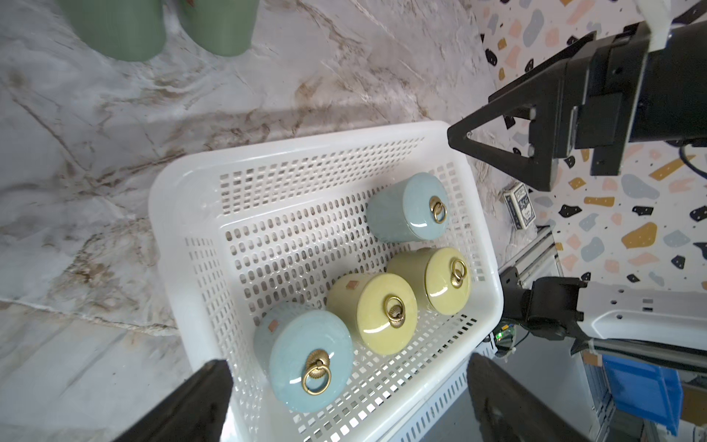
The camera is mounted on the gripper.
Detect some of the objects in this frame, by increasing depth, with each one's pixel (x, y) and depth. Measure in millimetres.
- light blue canister: [305, 353]; 210 mm
- green canister: [129, 30]; 219 mm
- yellow canister: [379, 311]; 254 mm
- green canister: [223, 28]; 258 mm
- white plastic basket: [240, 232]; 280 mm
- light blue canister: [414, 208]; 292 mm
- yellow canister: [439, 279]; 300 mm

